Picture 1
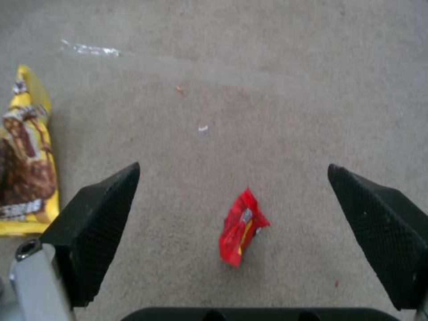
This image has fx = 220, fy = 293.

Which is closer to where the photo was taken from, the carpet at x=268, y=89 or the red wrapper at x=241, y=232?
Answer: the red wrapper
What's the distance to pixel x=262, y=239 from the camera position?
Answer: around 23.3 centimetres
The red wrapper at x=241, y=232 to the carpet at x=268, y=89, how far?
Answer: around 21.1 centimetres
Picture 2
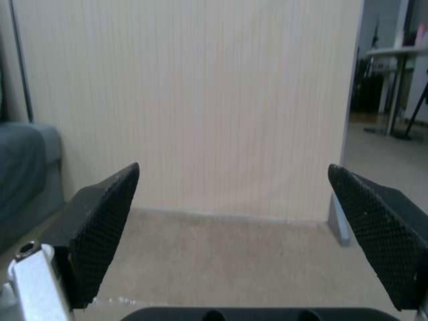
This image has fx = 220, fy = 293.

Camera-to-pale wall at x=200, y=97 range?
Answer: around 87.8 centimetres
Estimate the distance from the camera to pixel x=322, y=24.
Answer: around 77.0 centimetres
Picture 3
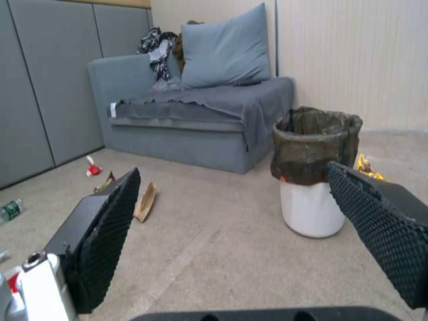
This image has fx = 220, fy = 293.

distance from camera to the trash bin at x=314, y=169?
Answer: around 62.9 centimetres
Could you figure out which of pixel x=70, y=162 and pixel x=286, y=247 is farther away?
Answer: pixel x=70, y=162
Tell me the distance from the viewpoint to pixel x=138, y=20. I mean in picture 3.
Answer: around 207.5 centimetres
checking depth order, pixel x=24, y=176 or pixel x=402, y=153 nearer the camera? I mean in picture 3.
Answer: pixel x=402, y=153
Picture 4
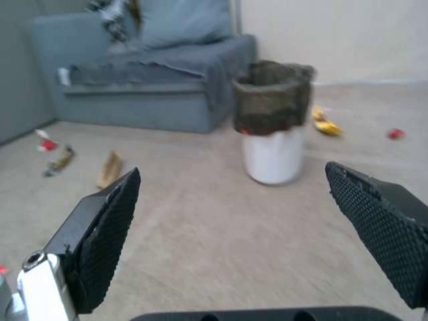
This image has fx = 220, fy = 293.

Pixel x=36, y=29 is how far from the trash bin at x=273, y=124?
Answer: around 171.2 centimetres
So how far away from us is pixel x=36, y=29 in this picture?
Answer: around 146.9 centimetres
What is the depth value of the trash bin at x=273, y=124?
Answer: around 66.4 centimetres
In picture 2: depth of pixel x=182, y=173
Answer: around 96.2 centimetres
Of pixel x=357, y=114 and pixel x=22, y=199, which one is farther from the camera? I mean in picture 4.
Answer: pixel x=357, y=114
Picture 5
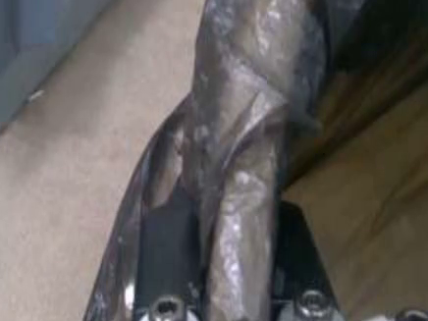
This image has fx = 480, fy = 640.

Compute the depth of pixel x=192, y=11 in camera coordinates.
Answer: around 83.6 centimetres
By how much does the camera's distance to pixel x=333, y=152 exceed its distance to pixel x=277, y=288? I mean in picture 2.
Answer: around 21.9 centimetres
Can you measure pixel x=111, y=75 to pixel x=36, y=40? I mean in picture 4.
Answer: around 71.7 centimetres
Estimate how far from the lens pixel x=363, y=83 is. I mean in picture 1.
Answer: around 37.0 centimetres
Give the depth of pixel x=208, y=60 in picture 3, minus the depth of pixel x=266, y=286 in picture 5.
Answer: 152.7 centimetres
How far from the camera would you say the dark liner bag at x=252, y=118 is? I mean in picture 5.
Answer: around 11.0 centimetres
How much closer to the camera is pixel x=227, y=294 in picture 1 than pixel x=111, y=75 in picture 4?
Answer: 106.4 centimetres
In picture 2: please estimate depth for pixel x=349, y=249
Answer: around 81.1 centimetres
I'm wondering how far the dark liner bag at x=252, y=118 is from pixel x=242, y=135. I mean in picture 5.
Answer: around 0.4 centimetres
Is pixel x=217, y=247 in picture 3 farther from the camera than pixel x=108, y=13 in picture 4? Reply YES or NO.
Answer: NO
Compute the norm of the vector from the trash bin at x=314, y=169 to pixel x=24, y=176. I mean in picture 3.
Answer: around 179.7 centimetres
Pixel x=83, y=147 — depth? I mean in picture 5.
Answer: around 60.6 centimetres
